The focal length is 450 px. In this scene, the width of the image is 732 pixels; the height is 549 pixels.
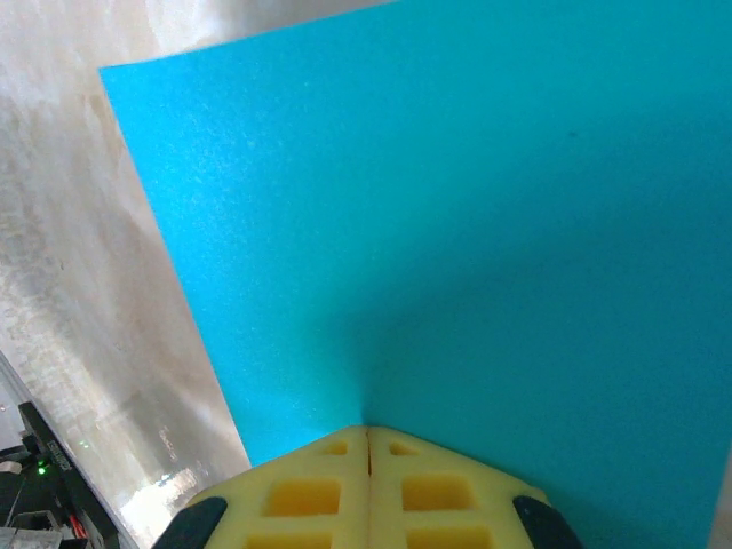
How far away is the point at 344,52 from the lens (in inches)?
2.56

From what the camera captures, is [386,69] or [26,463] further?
[26,463]

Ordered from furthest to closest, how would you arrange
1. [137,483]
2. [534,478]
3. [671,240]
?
[137,483] → [534,478] → [671,240]

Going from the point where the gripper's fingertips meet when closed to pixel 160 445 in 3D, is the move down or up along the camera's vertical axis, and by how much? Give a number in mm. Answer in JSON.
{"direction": "down", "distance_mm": 37}

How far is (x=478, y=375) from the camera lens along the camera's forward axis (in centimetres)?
7.1

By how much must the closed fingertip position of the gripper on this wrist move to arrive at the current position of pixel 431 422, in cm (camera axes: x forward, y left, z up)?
(-1.3, -1.1, 1.0)

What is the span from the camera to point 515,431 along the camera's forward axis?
70 millimetres

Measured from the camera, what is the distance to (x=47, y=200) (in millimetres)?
201

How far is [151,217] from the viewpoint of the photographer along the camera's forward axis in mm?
133

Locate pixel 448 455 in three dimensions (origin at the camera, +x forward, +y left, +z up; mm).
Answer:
(76, -14, -30)

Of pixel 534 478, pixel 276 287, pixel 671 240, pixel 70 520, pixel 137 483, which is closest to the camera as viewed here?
pixel 671 240

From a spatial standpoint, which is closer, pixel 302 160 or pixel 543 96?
pixel 543 96

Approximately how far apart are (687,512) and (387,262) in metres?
0.054

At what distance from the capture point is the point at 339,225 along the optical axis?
77 millimetres

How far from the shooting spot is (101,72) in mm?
125

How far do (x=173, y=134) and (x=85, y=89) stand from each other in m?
0.067

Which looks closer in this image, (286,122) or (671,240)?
(671,240)

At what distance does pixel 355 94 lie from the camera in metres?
0.066

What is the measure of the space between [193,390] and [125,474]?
15.3cm

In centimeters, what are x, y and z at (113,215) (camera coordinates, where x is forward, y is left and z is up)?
(15.2, 8.6, 2.2)

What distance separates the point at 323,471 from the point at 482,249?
0.139 feet

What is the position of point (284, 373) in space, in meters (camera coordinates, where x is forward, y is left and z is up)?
(0.102, 0.019, -0.021)

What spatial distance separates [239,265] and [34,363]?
35.5 centimetres

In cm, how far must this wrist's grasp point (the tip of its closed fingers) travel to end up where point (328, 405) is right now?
1.2

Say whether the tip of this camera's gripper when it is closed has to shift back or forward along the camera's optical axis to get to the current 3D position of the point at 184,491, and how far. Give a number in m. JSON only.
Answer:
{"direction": "forward", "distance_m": 0.097}

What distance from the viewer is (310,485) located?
0.233 ft

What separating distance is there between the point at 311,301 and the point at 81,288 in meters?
0.167
